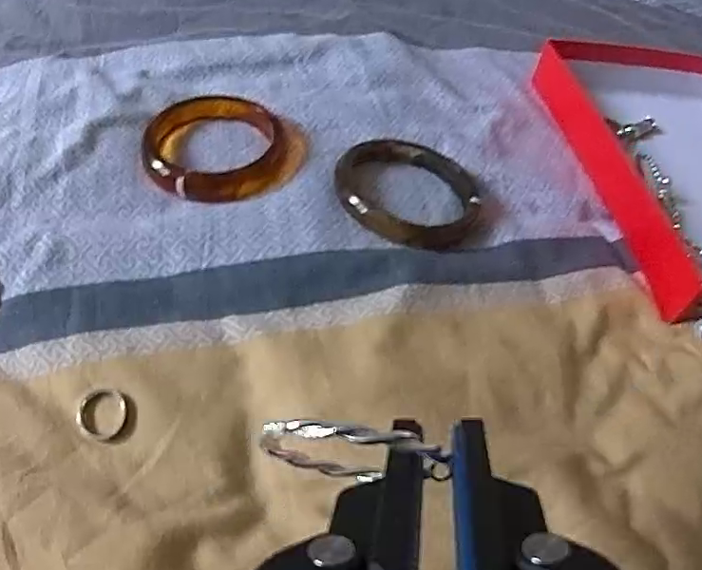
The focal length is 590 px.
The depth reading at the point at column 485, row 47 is 39.9 cm.
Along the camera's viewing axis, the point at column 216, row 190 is 27.0 cm out.
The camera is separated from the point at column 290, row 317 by 23.9 cm.
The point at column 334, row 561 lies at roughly 7.8 cm from the camera.
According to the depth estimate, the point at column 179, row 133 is 29.7 cm from the camera.
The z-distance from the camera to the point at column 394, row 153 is 30.5 cm.
